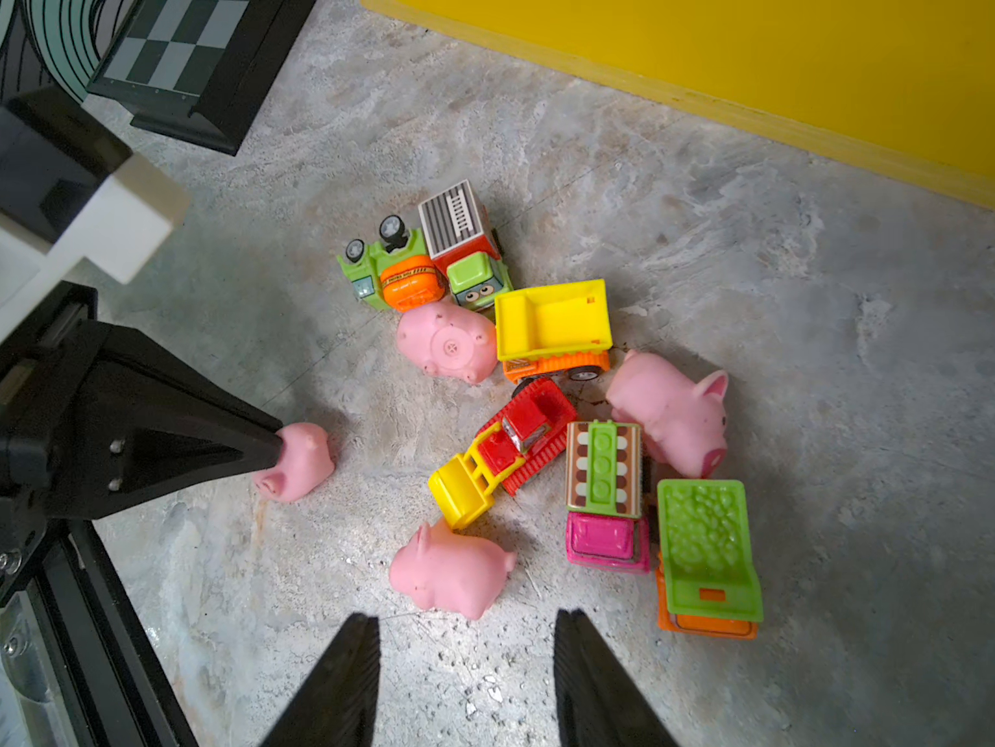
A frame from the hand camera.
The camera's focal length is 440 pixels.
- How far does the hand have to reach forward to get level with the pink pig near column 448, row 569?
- 5.4 centimeters
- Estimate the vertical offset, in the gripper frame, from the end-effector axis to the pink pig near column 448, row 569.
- down: 4.2 centimeters
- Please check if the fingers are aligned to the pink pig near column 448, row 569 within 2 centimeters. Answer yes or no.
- no
